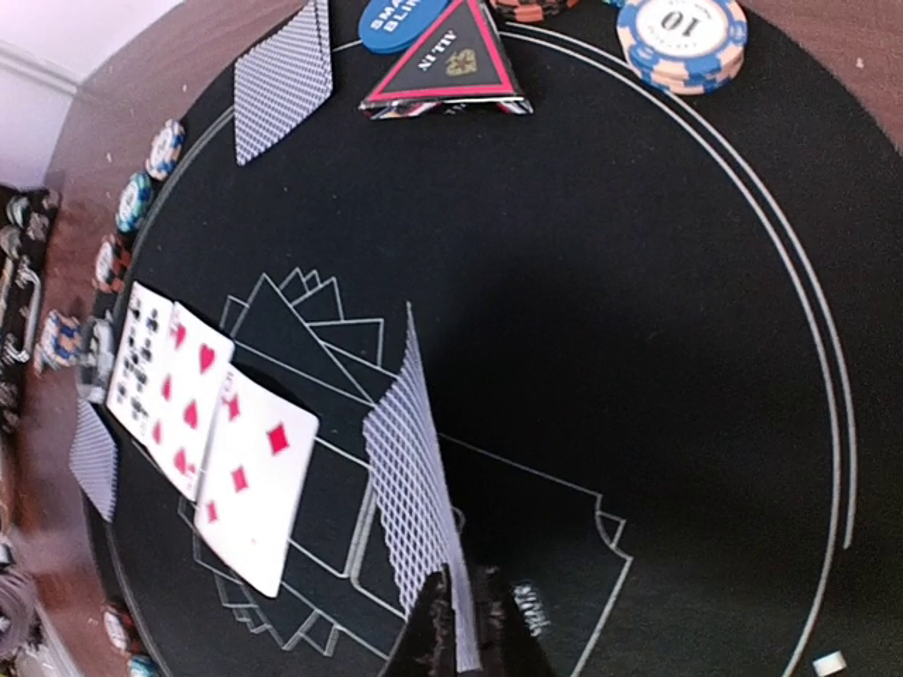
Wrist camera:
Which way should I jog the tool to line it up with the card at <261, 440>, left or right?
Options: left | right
left
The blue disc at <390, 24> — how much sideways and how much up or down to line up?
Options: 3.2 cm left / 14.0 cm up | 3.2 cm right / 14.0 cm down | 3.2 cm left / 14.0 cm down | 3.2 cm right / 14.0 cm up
3.2 cm left / 14.0 cm up
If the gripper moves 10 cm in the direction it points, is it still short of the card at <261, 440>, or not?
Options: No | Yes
No
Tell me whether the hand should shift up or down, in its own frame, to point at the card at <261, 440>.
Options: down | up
down
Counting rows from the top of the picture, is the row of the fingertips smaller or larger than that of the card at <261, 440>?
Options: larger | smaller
larger
